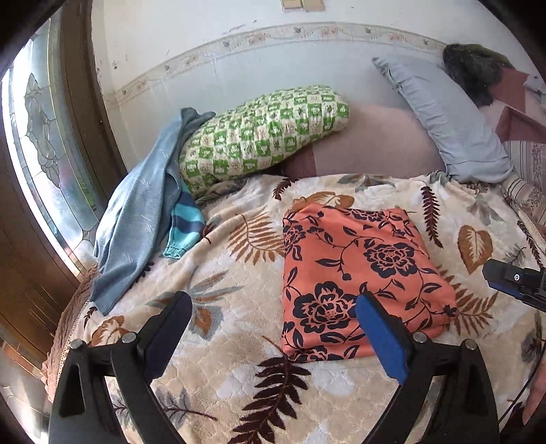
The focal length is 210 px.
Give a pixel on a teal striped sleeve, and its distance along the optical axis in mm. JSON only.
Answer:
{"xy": [183, 227], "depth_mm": 466}

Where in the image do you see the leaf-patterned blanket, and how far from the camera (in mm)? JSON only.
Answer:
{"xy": [239, 359], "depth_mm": 224}

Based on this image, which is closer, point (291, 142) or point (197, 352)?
point (197, 352)

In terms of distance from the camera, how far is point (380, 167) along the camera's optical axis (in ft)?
1.83

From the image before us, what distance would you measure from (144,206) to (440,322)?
24.24 inches

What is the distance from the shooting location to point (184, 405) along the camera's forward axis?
0.573 feet

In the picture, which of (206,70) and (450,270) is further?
(206,70)

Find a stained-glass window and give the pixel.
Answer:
(38, 143)

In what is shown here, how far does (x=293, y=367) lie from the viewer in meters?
0.21

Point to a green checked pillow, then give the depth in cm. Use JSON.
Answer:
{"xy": [263, 137], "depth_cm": 49.5}

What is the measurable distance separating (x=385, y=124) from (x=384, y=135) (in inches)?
1.81

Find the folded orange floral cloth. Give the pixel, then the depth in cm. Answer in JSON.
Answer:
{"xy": [358, 273], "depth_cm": 25.8}

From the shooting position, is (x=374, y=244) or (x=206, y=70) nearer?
(x=374, y=244)

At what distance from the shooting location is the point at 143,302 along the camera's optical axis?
319 millimetres

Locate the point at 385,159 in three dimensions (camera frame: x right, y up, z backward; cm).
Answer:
(34.8, 23.1, -54.6)

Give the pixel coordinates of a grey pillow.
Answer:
(444, 120)

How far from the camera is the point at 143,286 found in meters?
0.36

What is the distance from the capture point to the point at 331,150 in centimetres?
56.1

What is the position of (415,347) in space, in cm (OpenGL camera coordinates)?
(5.8, -4.5, -6.0)

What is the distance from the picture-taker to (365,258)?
27.4cm

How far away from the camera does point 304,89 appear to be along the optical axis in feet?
1.84

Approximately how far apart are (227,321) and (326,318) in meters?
0.14

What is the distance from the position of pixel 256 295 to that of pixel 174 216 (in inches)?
11.54
